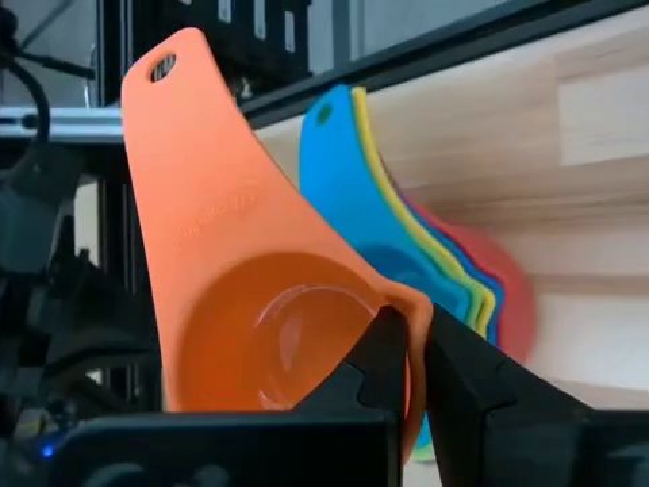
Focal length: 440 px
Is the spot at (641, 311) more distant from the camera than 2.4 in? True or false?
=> true
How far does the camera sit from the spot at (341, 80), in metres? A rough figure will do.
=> 0.25 m
